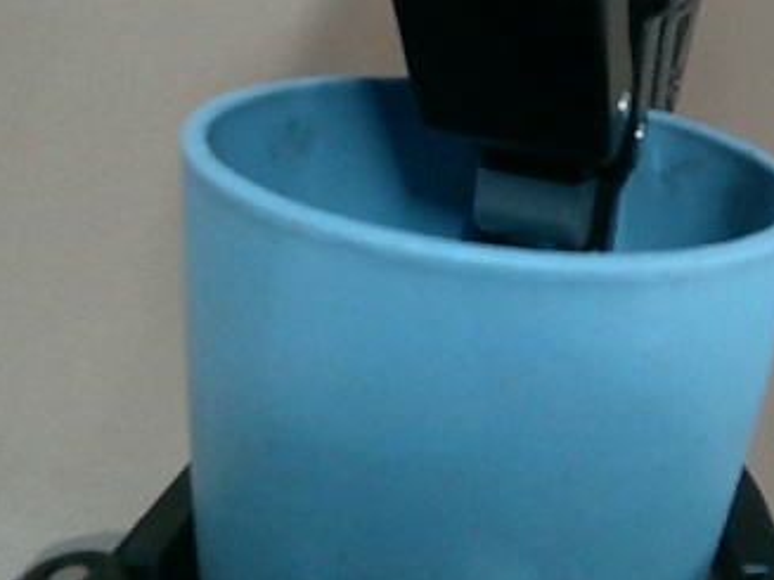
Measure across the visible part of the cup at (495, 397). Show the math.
Real size ≈ 7.9 cm
Edges: (190, 397), (760, 397)
Size in the image = 760 - 190 = 570 px
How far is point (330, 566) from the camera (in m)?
0.116
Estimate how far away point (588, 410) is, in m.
0.108
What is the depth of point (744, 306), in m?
0.115
